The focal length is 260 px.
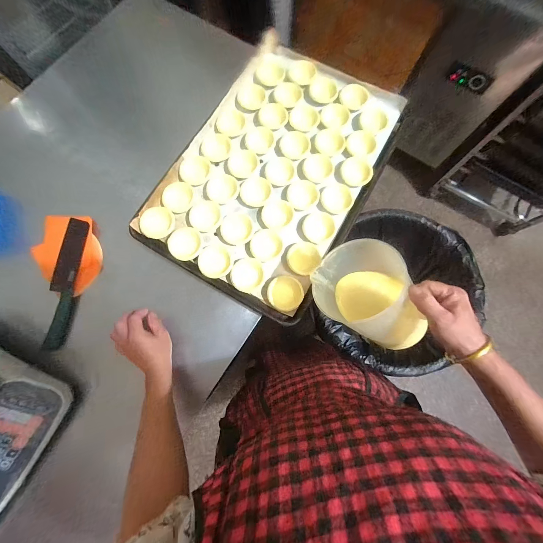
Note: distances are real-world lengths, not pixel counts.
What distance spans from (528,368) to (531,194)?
83.5 cm

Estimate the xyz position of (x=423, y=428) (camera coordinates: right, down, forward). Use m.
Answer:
(0.131, 0.136, 0.225)

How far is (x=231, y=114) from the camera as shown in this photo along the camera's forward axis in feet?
2.038

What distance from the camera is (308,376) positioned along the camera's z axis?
41.7 cm

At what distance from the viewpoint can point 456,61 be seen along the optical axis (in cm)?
104.6

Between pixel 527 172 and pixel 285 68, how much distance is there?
1.227m

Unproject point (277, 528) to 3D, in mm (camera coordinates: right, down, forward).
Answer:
(4, 174, 176)

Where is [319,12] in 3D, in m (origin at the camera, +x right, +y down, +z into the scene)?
(0.195, -1.050, 1.058)

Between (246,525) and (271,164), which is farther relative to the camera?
(271,164)

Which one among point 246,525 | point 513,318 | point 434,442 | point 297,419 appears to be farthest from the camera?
point 513,318

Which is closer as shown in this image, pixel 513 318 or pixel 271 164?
pixel 271 164

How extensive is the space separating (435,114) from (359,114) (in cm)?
90.6

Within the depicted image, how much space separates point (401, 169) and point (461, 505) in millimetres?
1637

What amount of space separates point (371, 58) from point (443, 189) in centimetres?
74.1

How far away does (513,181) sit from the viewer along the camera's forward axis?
48.37 inches

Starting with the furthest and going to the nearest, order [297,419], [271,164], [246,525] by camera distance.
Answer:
1. [271,164]
2. [297,419]
3. [246,525]

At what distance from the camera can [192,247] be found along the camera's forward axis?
1.769 ft

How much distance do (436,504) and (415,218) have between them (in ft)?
2.786

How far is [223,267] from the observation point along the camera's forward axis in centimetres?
52.8

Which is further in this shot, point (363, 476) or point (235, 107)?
point (235, 107)

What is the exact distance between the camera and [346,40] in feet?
3.626

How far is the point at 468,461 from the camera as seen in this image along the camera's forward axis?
0.199 m

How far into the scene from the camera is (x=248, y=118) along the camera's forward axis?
0.629m
